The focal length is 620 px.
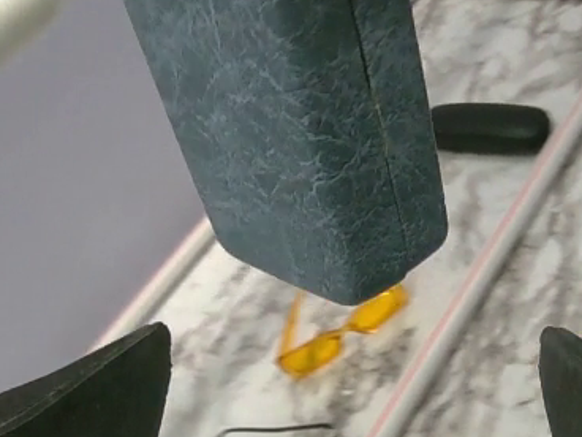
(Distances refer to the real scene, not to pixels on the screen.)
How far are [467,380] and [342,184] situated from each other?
460 mm

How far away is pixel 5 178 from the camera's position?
2.207ft

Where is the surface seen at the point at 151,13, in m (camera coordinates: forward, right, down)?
(0.152, -0.032, -0.047)

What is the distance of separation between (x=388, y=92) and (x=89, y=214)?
26.03 inches

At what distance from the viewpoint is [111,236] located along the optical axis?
766mm

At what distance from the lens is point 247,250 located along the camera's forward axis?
0.172m

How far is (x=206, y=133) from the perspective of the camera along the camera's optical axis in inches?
6.23

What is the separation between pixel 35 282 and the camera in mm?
717

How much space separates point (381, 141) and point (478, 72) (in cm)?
73.5

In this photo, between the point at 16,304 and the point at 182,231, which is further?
the point at 182,231

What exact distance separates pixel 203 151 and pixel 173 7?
1.43 inches

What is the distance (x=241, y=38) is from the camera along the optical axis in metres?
0.125

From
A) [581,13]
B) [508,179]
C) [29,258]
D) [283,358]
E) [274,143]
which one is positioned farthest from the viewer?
[581,13]

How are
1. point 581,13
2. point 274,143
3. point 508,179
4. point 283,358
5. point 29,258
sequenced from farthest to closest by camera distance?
point 581,13, point 29,258, point 508,179, point 283,358, point 274,143

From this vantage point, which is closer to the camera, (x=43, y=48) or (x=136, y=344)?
(x=136, y=344)

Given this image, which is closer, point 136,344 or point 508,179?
point 136,344

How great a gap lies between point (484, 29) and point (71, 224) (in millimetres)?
594

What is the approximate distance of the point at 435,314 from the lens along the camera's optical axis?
596 millimetres

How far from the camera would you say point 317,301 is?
67.7 centimetres

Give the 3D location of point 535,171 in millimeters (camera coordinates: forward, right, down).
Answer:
(622, 254, -50)

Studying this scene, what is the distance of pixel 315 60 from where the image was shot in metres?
0.117

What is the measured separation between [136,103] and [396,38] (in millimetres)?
661

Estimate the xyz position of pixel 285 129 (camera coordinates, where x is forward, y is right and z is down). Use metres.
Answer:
(0.127, -0.001, -0.018)
